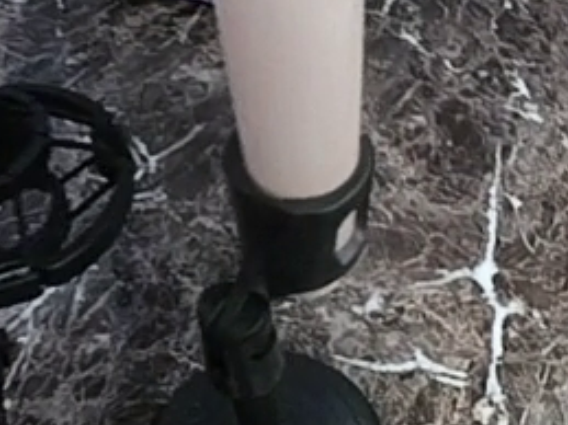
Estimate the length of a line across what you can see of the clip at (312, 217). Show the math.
Physical size ≈ 3.7 cm
Endpoints: (237, 217), (367, 217)
Apparent size = 367 − 237 = 130 px
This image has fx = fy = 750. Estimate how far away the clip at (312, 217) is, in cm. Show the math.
Distance = focal length × physical size / apparent size = 750 × 3.7 / 130 = 21.3 cm
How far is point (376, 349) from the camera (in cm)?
38.3
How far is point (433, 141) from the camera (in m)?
0.481
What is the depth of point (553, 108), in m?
0.494
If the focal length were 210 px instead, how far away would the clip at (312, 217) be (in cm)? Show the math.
Distance = focal length × physical size / apparent size = 210 × 3.7 / 130 = 6.0 cm
